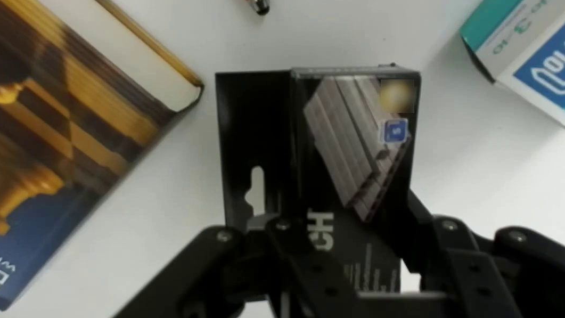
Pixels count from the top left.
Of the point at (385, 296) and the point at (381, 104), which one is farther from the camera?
The point at (381, 104).

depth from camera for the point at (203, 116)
21.6 cm.

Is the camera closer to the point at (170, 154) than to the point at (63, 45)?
No.

